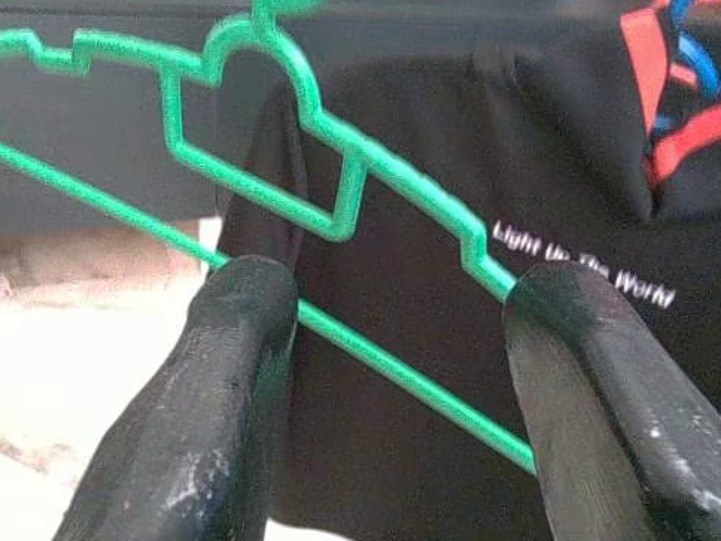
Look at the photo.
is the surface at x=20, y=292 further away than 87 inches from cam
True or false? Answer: false
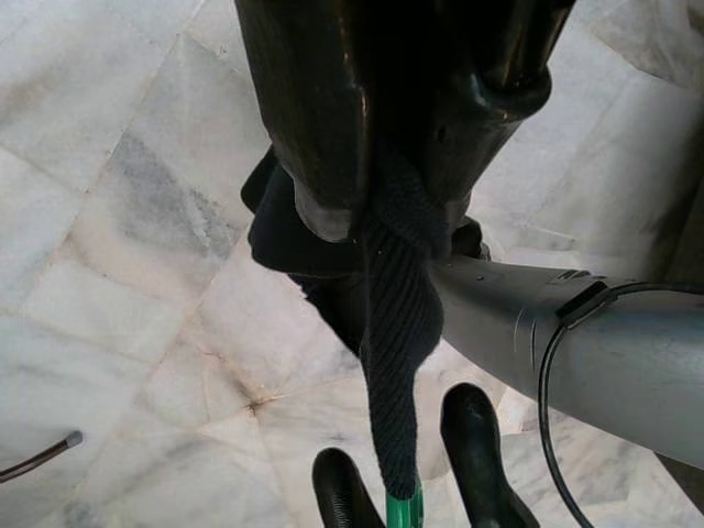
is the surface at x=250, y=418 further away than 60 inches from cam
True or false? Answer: false
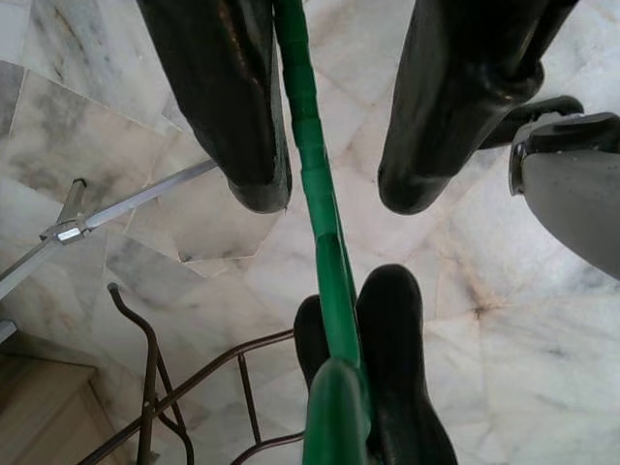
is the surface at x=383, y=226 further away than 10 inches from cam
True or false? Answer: true
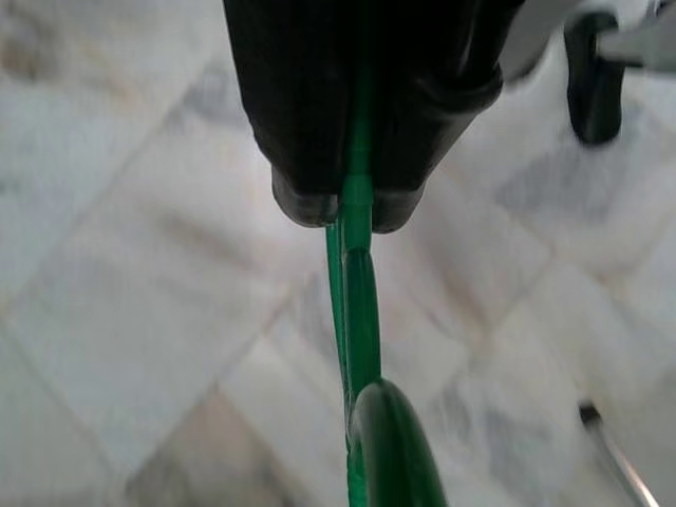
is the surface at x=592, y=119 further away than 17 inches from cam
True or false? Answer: true
